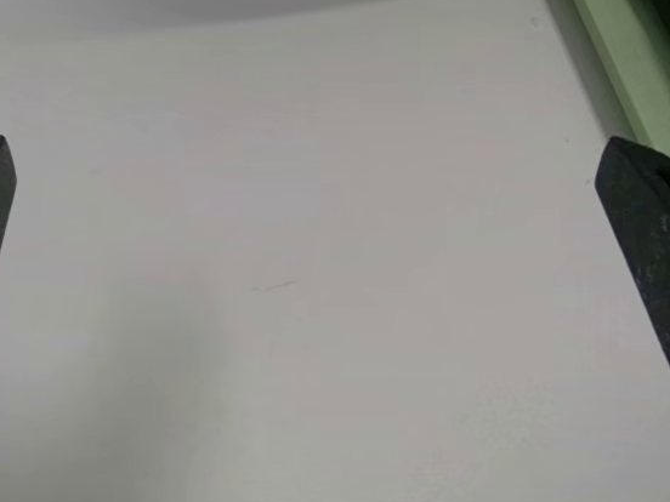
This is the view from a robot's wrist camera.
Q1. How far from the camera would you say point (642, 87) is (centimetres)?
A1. about 33 cm

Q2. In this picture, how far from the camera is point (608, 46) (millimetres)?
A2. about 335 mm

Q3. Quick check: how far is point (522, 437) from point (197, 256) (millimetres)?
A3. about 130 mm

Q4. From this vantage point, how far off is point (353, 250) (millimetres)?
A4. about 300 mm

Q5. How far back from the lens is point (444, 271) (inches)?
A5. about 12 in

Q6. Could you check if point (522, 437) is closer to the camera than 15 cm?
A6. no

